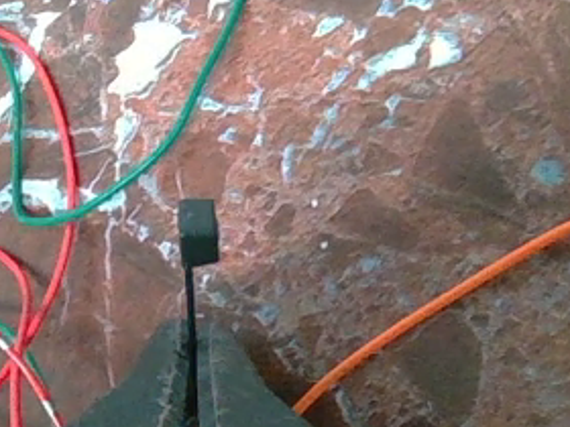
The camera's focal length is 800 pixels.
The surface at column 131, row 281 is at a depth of 16.7cm.
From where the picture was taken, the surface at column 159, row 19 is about 18.2cm away.
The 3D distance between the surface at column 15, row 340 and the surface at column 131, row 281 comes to 3.5cm.
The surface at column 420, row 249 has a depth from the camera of 13.9cm.
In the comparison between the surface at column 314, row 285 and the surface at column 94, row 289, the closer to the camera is the surface at column 314, row 285.
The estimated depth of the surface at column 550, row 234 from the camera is 12.7cm.
